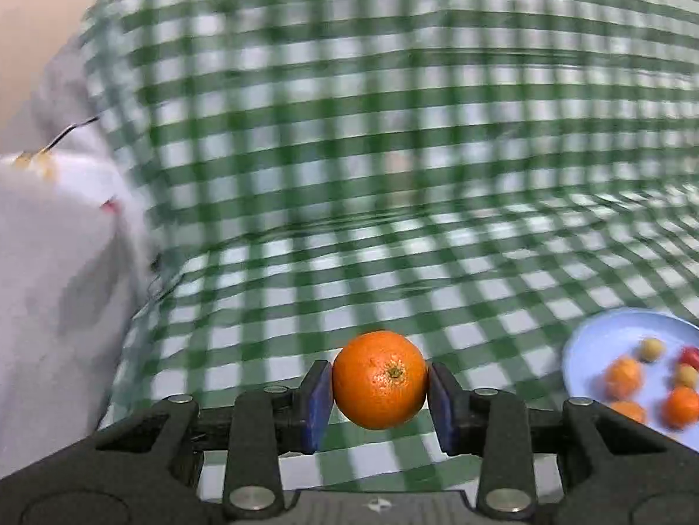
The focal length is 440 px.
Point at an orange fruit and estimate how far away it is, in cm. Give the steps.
Position in the image: (380, 373)
Opposite edges: (379, 330), (379, 429)
Size in the image = 429 - 330 = 99 px
Real size: about 3.6 cm
Distance = focal length * real size / size in the image = 440 * 3.6 / 99 = 16.0 cm
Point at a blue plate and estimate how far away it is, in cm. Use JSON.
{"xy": [606, 336], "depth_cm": 40.2}
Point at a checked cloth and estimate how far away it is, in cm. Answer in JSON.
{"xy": [467, 148], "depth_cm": 62.3}
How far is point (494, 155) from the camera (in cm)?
63.4
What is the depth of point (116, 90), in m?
0.45
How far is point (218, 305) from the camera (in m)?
0.48
